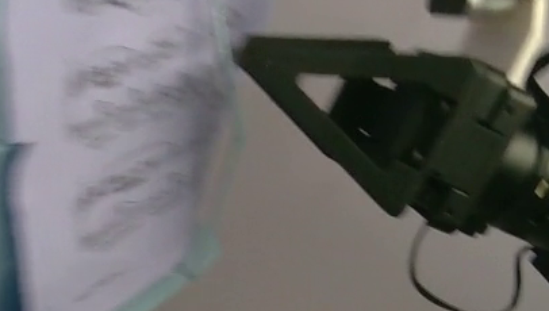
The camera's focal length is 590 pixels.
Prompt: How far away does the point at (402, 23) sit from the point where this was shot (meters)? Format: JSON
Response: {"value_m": 0.710}

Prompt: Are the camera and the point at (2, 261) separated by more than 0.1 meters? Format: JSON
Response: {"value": true}

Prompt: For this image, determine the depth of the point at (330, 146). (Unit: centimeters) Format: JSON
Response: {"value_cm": 24.4}

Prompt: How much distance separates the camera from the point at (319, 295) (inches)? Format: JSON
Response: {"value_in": 32.1}

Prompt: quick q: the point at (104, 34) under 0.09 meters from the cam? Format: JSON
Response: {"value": false}

